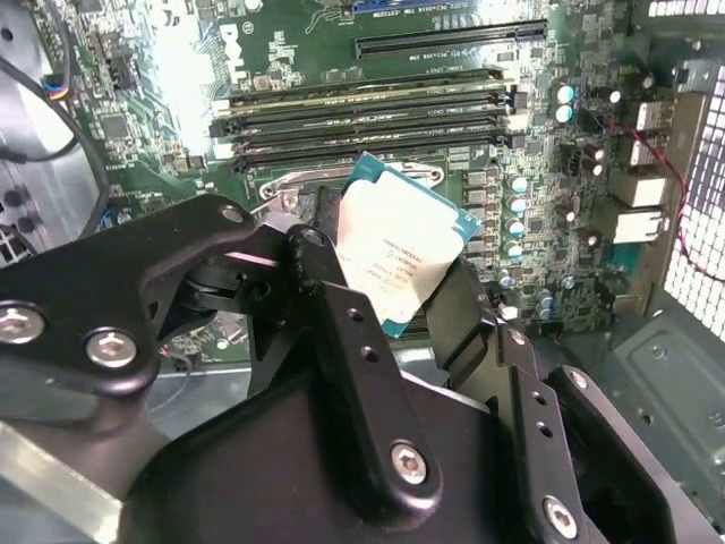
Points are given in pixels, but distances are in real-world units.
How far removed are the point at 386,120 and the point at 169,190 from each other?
0.129 metres

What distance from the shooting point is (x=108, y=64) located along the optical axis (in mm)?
222

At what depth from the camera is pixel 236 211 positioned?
4.19 inches

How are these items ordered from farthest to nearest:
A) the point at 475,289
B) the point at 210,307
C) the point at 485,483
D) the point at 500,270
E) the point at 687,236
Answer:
1. the point at 500,270
2. the point at 687,236
3. the point at 475,289
4. the point at 210,307
5. the point at 485,483

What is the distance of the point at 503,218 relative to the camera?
0.262 m

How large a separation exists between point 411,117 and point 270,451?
0.206 meters

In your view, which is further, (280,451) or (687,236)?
(687,236)

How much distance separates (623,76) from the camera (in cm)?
22.4

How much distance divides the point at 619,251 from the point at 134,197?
0.286 metres

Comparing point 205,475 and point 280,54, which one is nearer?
point 205,475

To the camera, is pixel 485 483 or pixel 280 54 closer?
pixel 485 483

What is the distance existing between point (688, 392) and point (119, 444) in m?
0.233

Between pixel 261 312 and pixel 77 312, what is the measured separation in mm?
48

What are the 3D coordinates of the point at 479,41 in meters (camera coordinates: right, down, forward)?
(0.058, -0.111, 0.217)

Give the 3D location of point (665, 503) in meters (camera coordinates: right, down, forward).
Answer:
(0.057, 0.044, 0.083)

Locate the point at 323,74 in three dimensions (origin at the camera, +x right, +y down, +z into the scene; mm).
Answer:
(-19, -99, 225)

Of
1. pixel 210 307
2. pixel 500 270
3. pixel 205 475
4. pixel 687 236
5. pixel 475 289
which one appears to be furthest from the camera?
pixel 500 270

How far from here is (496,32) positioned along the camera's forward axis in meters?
0.213

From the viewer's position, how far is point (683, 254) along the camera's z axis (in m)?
0.223

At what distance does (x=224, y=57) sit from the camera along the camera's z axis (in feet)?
0.726

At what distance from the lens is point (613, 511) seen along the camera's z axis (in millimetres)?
90

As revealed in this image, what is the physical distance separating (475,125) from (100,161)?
0.200 meters

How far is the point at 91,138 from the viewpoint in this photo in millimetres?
240
